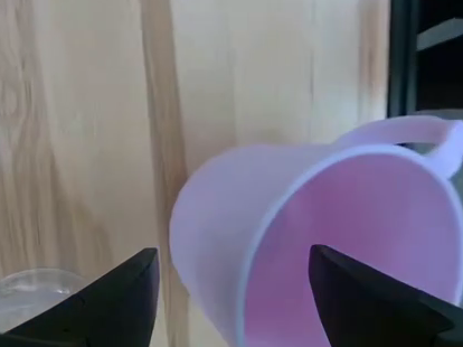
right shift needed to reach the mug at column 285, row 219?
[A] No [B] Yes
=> B
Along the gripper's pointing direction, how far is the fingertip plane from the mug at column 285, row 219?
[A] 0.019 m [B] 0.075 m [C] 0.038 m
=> B
